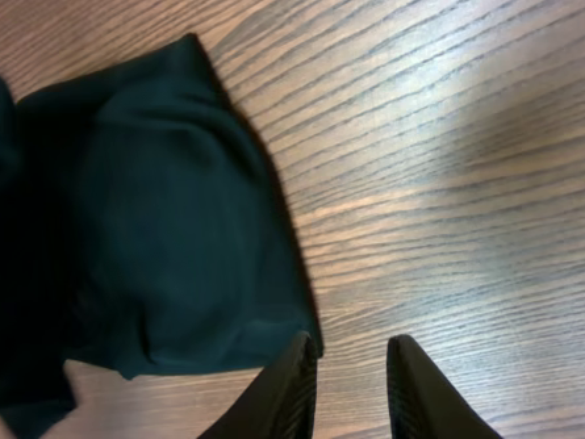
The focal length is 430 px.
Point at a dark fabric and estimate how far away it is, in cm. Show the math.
Position in the image: (118, 266)
Edges: (59, 84), (126, 378)
Size in pixels = √((126 - 59)² + (378 - 84)²) = 302 px
Physical size ≈ 23.5 cm
Distance = focal length · physical size / size in pixels = 430 · 23.5 / 302 = 33.5 cm
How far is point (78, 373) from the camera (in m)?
0.384
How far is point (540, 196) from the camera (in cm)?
22.8
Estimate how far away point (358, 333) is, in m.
0.287
